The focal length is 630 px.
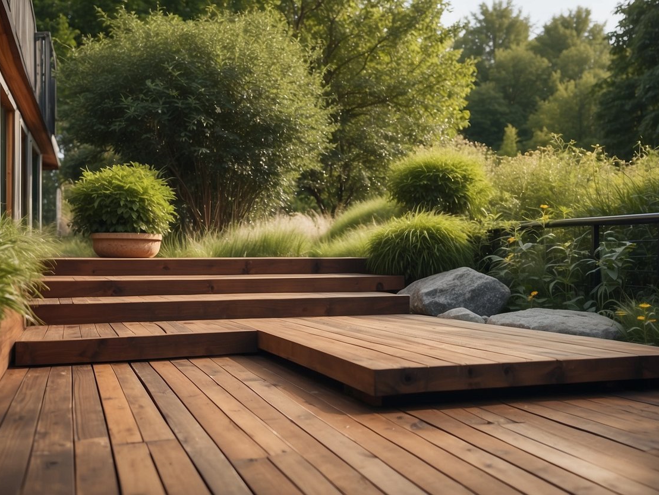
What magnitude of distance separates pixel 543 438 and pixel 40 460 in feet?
5.01

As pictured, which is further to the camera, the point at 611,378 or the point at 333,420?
the point at 611,378

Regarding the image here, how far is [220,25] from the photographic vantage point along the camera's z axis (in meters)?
9.18

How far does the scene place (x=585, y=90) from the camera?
26286mm

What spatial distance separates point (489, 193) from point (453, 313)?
2.33 m

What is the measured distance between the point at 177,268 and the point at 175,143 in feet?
13.0

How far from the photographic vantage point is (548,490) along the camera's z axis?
1.57 metres

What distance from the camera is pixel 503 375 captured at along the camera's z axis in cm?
258

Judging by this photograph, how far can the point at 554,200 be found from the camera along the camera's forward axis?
242 inches

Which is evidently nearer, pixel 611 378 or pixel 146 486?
pixel 146 486

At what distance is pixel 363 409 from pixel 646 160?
14.8ft

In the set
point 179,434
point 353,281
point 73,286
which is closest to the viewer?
point 179,434

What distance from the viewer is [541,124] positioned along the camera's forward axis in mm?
27484

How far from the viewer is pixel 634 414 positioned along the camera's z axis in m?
2.37

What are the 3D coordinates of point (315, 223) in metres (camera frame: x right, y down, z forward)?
(-0.20, -0.35, 9.16)

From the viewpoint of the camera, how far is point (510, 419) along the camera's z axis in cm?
232

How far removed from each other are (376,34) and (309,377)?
552 inches

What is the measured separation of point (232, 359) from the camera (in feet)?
11.6

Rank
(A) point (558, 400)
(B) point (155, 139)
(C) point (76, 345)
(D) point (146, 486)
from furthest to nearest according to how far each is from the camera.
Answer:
(B) point (155, 139) > (C) point (76, 345) > (A) point (558, 400) > (D) point (146, 486)

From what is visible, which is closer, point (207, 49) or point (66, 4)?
point (207, 49)

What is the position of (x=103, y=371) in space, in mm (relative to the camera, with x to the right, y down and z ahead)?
(-1129, 619, 3155)

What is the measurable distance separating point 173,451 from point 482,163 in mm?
6249

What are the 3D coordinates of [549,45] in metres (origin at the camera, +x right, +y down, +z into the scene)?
(11.68, -10.72, 33.90)
